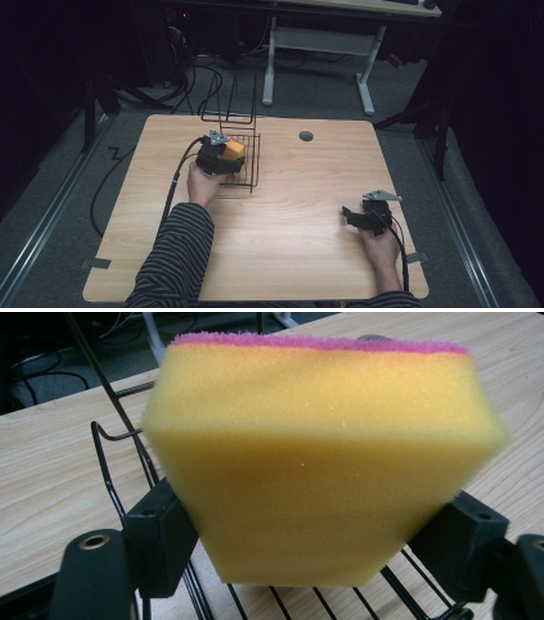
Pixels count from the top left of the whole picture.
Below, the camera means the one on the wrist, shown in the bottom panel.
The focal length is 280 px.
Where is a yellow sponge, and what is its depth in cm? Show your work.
Location: (321, 460)
Edge pixels: (156, 455), (478, 471)
Apparent size = √((478 - 156)² + (471 - 455)²) = 322 px
Physical size ≈ 5.8 cm
Depth = focal length × physical size / apparent size = 280 × 5.8 / 322 = 5.0 cm
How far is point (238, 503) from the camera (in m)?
0.063
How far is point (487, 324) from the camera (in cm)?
36.1
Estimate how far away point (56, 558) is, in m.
0.177
